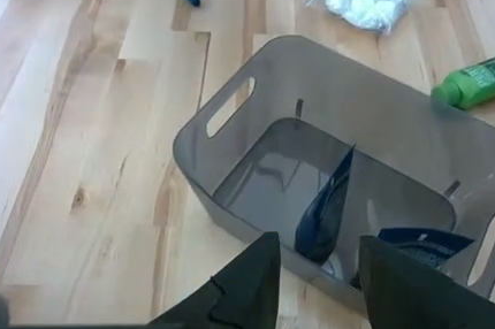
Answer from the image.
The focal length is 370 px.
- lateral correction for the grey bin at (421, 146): Right.
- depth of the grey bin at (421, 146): 29cm.
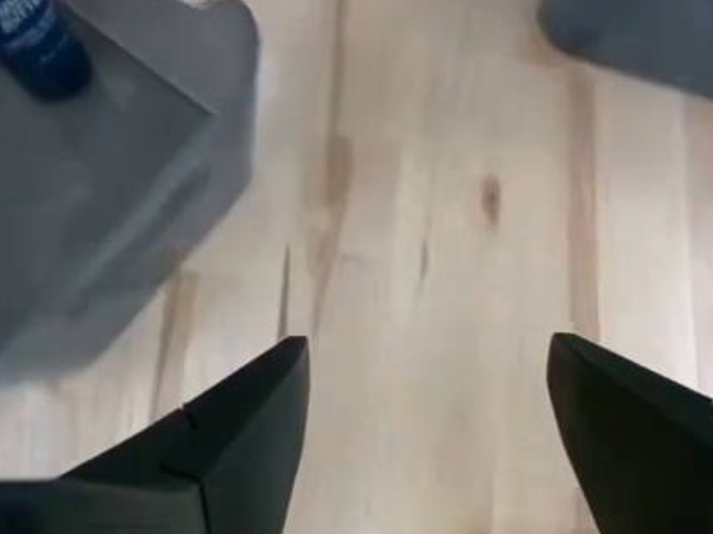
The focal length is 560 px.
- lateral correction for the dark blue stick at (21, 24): Left.
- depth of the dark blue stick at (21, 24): 18cm.
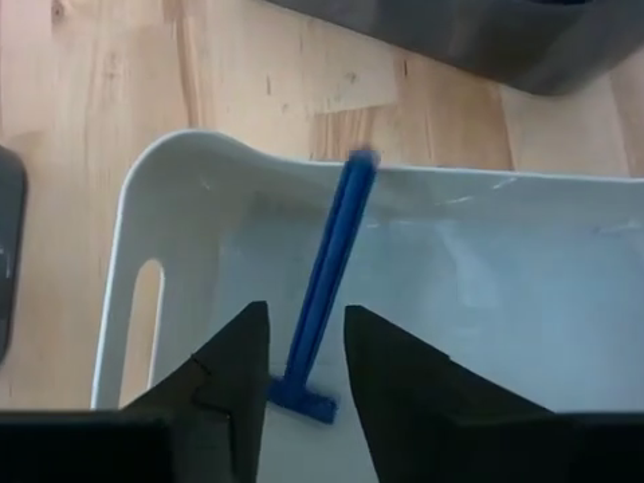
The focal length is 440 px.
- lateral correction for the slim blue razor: Right.
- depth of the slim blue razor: 16cm.
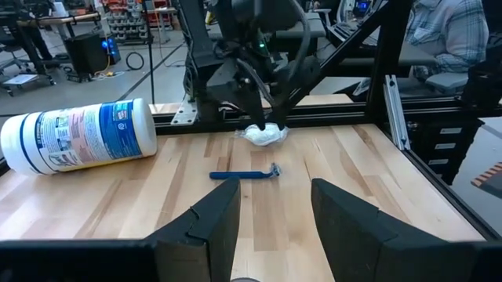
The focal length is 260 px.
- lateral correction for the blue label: Left.
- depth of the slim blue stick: 41cm.
